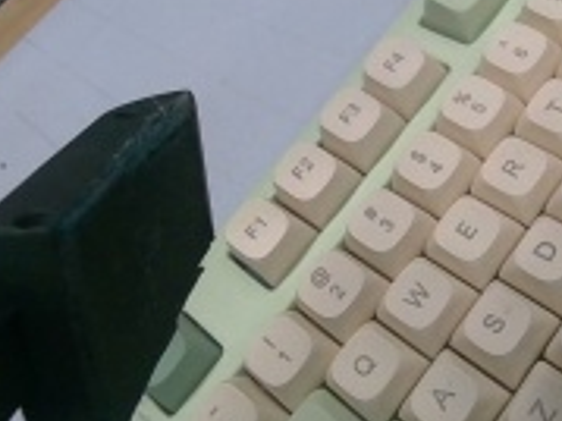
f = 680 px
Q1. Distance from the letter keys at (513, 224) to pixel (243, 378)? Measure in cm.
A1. around 7.2cm

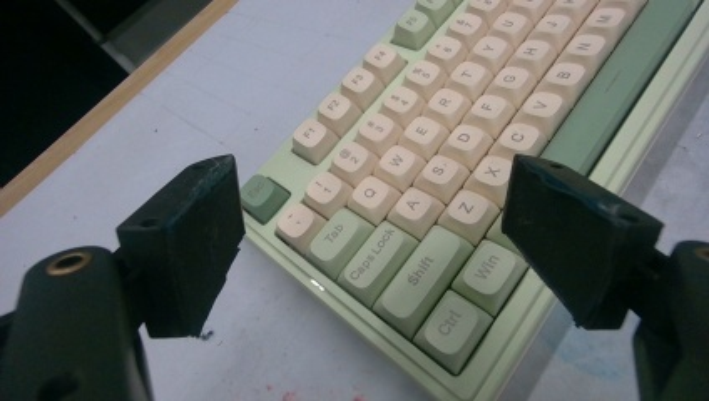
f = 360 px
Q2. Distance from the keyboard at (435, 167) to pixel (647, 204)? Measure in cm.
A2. around 8.6cm

